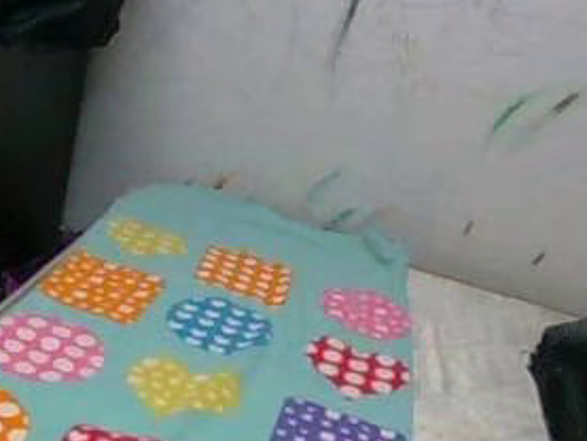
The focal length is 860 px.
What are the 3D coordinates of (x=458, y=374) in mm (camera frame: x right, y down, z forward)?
(197, 186, 1061)

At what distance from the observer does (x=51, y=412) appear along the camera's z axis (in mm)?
742

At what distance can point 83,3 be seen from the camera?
105.8cm

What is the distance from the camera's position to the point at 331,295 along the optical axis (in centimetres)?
115.7

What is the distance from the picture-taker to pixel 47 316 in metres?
0.89

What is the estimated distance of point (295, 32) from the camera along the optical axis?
1353 millimetres

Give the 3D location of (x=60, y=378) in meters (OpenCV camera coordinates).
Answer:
(-0.221, 0.149, 0.796)

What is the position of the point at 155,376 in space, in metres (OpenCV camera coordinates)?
(-0.138, 0.156, 0.850)

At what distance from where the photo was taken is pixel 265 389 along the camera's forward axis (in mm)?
891

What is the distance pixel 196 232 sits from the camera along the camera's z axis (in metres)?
1.23

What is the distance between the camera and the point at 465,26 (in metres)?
1.32

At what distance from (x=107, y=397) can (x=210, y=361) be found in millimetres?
148

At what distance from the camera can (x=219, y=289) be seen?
3.541 ft
